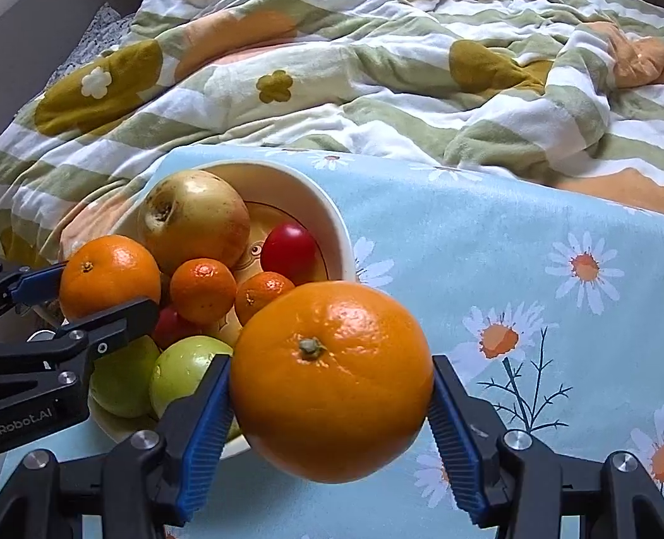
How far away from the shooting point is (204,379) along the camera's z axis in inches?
4.00

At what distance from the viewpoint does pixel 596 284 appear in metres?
0.195

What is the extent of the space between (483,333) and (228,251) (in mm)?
155

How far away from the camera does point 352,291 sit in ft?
0.345

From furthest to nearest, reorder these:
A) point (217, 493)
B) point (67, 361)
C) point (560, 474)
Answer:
point (217, 493), point (67, 361), point (560, 474)

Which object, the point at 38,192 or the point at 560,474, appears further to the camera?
the point at 38,192

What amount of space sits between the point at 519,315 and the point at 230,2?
0.855 meters

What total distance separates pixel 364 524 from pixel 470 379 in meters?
0.095

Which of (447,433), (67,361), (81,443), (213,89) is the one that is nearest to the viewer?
(447,433)

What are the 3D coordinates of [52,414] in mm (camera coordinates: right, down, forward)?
(-95, 50, 100)

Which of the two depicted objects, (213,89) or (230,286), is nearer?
(230,286)

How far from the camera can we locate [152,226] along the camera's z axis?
0.213m

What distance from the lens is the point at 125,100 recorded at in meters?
0.697

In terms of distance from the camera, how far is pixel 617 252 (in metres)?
0.200

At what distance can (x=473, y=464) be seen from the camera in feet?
0.229

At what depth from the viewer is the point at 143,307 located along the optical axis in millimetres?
163

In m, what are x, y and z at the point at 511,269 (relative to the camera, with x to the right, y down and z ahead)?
(0.107, 0.000, 0.215)

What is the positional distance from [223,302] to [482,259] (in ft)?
0.500

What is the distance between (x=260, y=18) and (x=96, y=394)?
74.9cm

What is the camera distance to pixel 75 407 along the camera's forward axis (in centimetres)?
10.6

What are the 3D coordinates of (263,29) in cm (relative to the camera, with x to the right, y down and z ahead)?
(-13.8, -49.2, 67.6)

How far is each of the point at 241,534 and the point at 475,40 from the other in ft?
2.664

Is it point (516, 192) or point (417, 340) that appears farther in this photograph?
point (516, 192)
